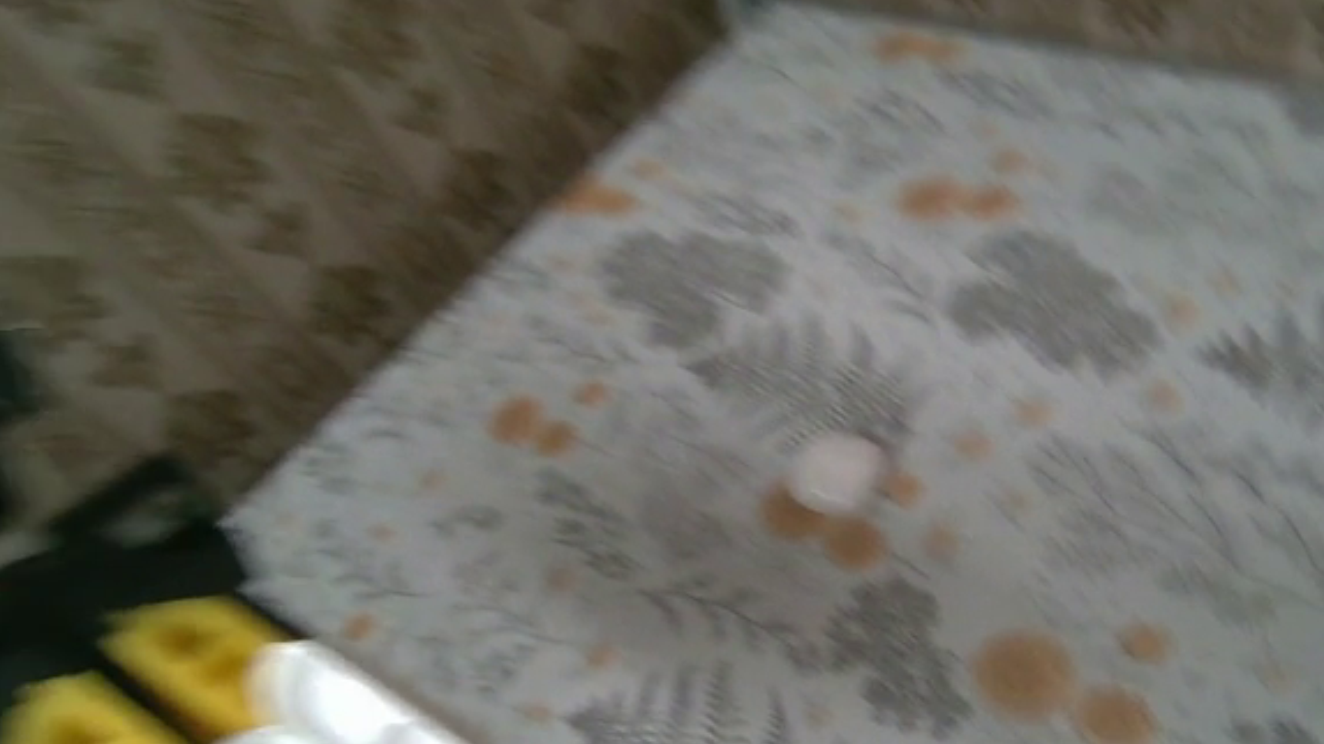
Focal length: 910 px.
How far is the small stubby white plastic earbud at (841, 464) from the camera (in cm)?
48.2
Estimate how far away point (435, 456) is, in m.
0.605
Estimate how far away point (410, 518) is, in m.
0.581
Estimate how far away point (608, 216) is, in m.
0.688
